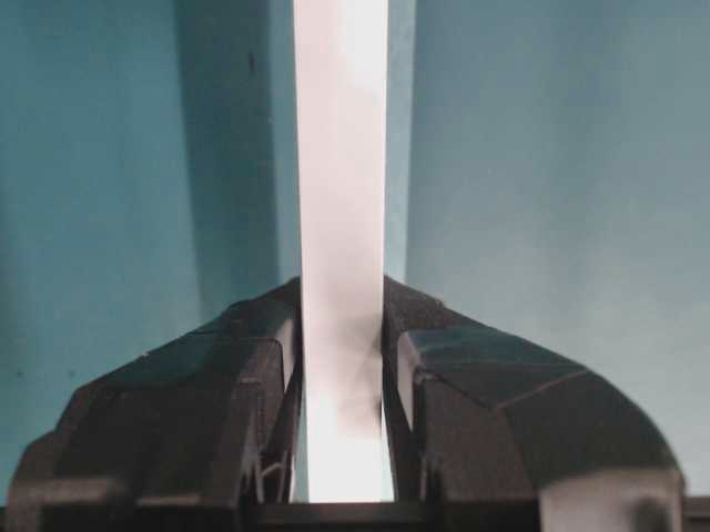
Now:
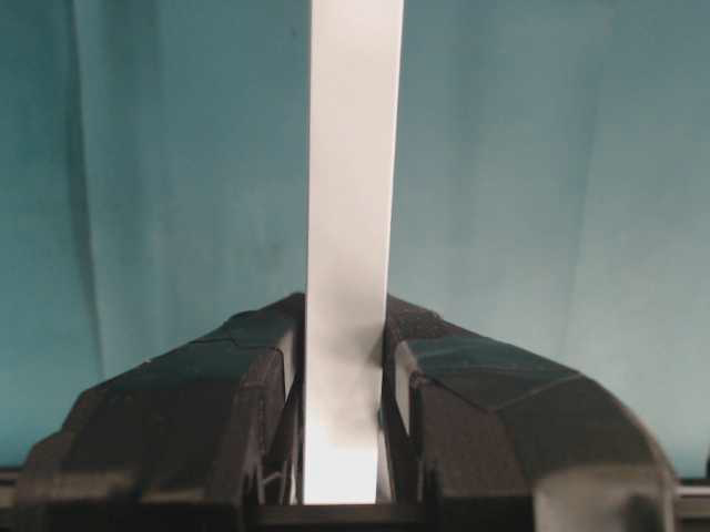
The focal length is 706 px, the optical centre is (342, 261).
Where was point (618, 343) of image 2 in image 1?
out of view
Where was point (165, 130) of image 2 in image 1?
out of view
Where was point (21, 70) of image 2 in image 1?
out of view
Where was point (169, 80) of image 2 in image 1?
out of view
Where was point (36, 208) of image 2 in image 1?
out of view
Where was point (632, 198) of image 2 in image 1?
out of view
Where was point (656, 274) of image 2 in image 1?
out of view
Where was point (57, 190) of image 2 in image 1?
out of view
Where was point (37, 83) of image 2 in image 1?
out of view
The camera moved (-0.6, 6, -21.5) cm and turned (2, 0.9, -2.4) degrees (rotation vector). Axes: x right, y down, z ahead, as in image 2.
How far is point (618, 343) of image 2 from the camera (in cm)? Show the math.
In image 1: out of view, so can't triangulate
Depth ≈ 42.7 cm
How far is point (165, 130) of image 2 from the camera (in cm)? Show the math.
In image 1: out of view, so can't triangulate
Depth ≈ 38.0 cm
